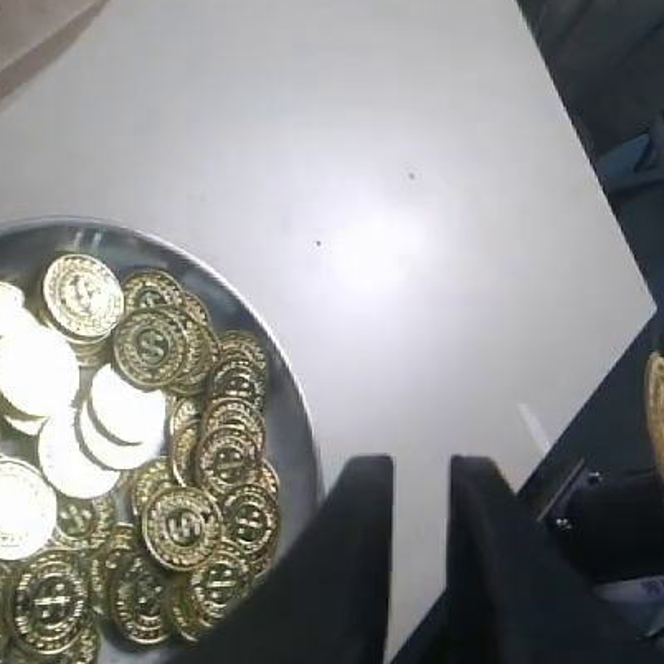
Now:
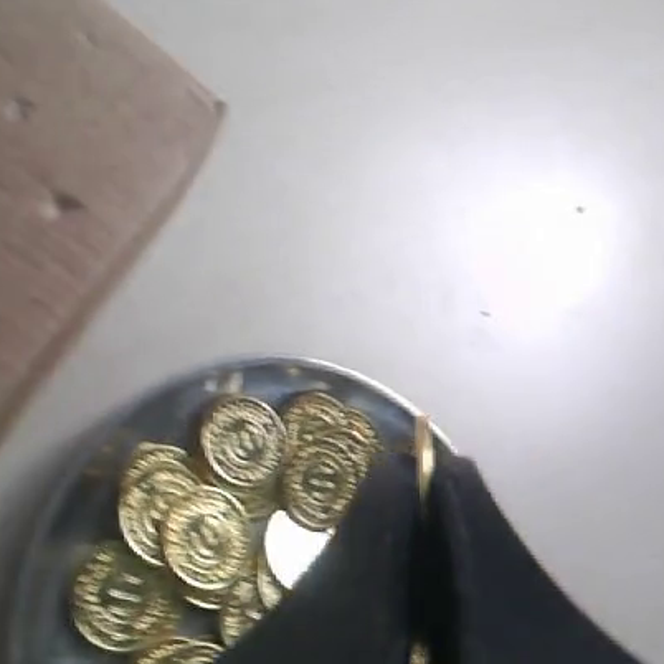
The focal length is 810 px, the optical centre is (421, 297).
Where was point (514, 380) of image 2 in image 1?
[335, 304]
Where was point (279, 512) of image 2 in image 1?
[108, 365]
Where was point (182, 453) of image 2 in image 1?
[21, 293]
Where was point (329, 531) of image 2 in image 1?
[152, 392]
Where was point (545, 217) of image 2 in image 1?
[381, 173]
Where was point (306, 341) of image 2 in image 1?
[151, 224]
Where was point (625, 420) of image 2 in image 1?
[424, 359]
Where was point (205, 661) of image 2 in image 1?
[15, 478]
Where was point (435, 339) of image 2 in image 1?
[270, 252]
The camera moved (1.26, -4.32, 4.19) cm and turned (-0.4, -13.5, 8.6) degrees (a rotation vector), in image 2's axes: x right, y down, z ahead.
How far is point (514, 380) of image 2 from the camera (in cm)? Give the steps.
Match in image 1: (335, 304)
Lens distortion: small
Without the rotation = (335, 304) rotated by (0.4, 13.5, -8.6) degrees = (528, 297)
Shift in y = 297 - 380 = -83 px
Pixels from centre = 297 - 297 = 0 px
Depth = (focal length * move down - pixels from centre * move ahead) / shift = (810 * (-4.32) - 0 * 4.19) / (-83) = (-3499.2 - 0) / (-83) = -3499.2 / (-83) = 42.2 cm
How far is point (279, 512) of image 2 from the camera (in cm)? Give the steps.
Match in image 1: (108, 365)
Lens distortion: small
Without the rotation = (108, 365) rotated by (0.4, 13.5, -8.6) degrees = (324, 385)
Shift in y = 385 - 512 = -127 px
Pixels from centre = 385 - 297 = 88 px
Depth = (focal length * move down - pixels from centre * move ahead) / shift = (810 * (-4.32) - 88 * 4.19) / (-127) = (-3499.2 - 368.72) / (-127) = -3867.92 / (-127) = 30.5 cm
